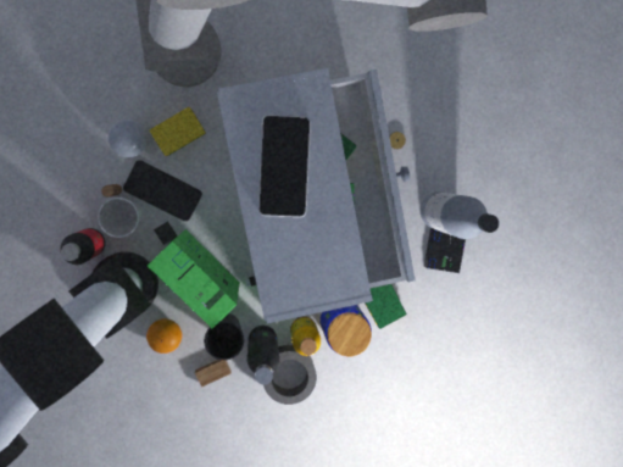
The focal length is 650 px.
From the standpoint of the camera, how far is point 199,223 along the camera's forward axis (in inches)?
50.89

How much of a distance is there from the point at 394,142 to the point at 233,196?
34.1 centimetres

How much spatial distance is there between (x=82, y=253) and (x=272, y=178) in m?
0.394

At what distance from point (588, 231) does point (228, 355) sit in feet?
2.584

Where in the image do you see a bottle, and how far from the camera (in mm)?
[82, 245], 1161 mm

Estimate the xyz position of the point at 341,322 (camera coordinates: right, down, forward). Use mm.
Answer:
(57, 165, 1208)

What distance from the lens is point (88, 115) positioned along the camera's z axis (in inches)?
49.31

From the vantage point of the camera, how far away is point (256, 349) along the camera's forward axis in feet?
3.863

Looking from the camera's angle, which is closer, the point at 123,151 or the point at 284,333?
the point at 123,151

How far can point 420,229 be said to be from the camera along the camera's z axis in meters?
1.332

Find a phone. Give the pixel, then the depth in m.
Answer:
(284, 166), 1.024 m

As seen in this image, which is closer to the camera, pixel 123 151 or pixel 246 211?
pixel 246 211

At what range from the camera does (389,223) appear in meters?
1.101

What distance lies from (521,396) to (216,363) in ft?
2.132

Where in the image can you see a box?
(196, 278)

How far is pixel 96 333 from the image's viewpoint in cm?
94.8

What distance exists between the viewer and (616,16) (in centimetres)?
131.9

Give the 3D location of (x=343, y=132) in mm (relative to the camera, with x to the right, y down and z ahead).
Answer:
(55, -175, 1116)

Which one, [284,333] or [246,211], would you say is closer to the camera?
[246,211]

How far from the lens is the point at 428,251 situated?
1.319 meters
